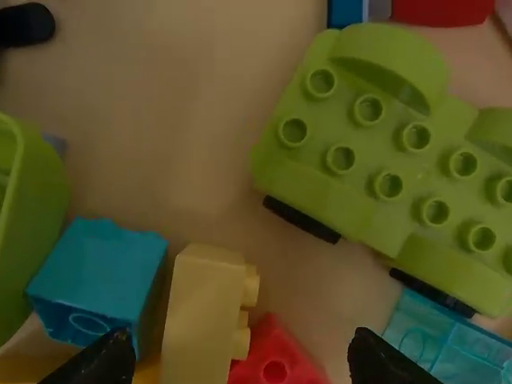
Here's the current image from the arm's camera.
**Should the end effector go left or right so it's aligned with the red block at (276,383)?**
Right.

**In the gripper's own frame, what is the left/right and up/down move toward the yellow block at (198,333)?**
Left: 0.011 m, up: 0.001 m.

**Going by the picture from the wrist, should the gripper shift up or shift down to point at the red block at (276,383)?**
Down.

**In the photo, does the teal block at (98,275) appear to the left of the hand? Return a boolean.**
True

**From the fingertips, how far forward (along the gripper axis) is the teal block at (98,275)?**
0.019 m.

**What up/down adjustment of the end effector, in its own frame, centers it on the teal block at (98,275)?**
Up: 0.010 m.

